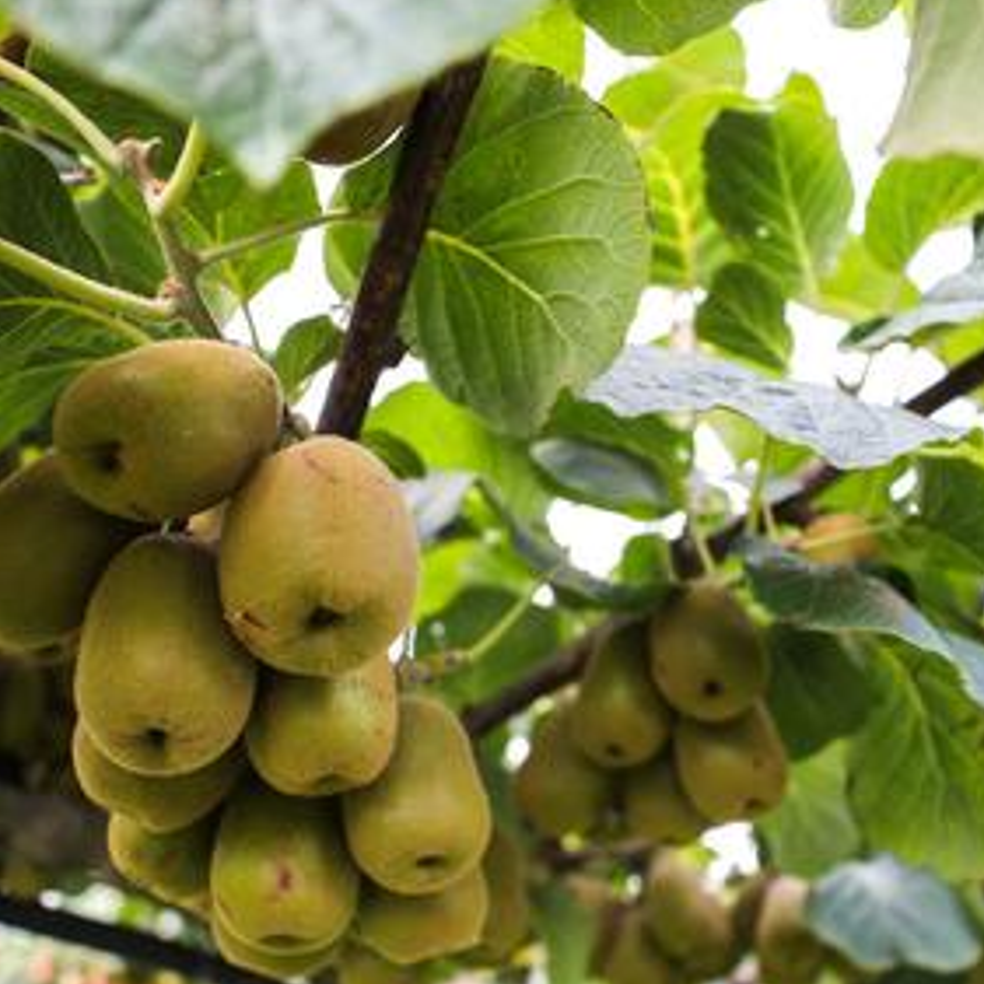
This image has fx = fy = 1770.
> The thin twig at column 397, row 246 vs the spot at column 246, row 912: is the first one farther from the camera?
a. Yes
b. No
b. No
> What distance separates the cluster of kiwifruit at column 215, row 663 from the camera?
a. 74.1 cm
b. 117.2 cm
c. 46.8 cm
c. 46.8 cm
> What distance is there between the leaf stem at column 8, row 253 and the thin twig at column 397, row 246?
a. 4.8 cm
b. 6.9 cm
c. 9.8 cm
c. 9.8 cm
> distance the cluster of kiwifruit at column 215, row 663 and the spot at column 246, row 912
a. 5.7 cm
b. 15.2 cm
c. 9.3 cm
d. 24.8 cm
c. 9.3 cm
